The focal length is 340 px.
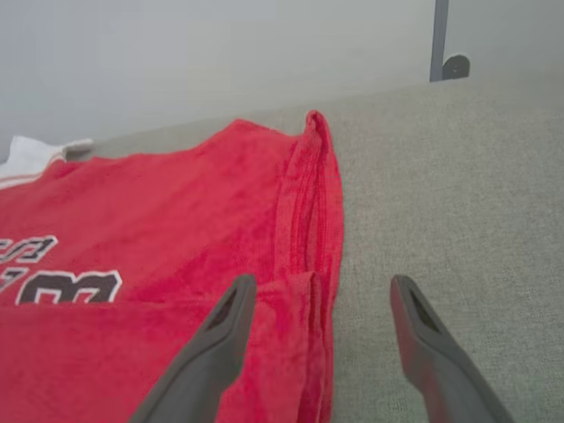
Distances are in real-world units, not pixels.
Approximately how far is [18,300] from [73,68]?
1.340 ft

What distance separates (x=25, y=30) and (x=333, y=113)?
0.46 metres

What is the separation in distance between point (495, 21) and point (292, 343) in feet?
1.86

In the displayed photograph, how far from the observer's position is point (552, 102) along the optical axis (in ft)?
0.91

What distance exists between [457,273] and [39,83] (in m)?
0.64

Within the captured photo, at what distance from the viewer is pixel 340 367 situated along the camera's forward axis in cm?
17.3

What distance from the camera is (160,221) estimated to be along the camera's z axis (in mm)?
270

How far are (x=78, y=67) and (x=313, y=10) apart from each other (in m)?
0.35

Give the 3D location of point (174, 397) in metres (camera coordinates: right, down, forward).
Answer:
(-0.021, 0.036, 0.068)

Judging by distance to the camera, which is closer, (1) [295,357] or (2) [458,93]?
(1) [295,357]

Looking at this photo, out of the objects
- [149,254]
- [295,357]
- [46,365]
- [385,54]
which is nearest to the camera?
[295,357]

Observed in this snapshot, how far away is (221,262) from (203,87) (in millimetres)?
389

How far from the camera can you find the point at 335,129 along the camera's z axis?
0.31 meters

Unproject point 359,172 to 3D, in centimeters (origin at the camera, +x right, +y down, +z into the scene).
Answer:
(6.1, -3.0, 26.0)

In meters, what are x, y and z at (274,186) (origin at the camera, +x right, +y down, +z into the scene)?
(-0.005, -0.018, 0.256)

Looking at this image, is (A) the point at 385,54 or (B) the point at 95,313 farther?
(A) the point at 385,54

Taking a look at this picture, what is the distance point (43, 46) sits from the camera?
0.51 metres

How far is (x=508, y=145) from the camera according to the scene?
0.25 metres

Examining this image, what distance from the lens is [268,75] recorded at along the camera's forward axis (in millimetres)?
517

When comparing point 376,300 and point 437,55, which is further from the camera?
point 437,55

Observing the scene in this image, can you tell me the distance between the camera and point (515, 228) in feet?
0.65

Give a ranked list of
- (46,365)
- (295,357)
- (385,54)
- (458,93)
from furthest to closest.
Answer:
(385,54)
(458,93)
(46,365)
(295,357)

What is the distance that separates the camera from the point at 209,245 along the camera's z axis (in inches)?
9.41
